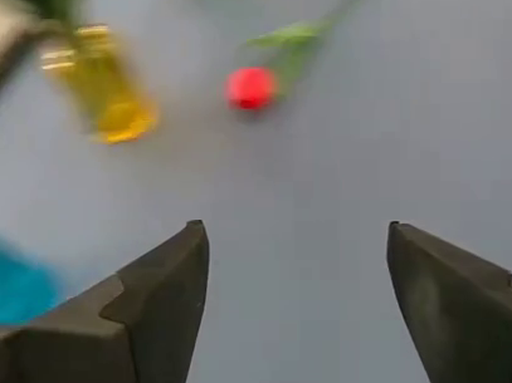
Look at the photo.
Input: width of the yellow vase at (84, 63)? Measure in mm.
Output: 57 mm
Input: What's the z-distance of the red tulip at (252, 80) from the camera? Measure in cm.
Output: 38 cm
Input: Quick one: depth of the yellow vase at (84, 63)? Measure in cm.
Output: 33 cm
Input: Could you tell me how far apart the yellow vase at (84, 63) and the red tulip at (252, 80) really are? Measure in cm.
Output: 14 cm
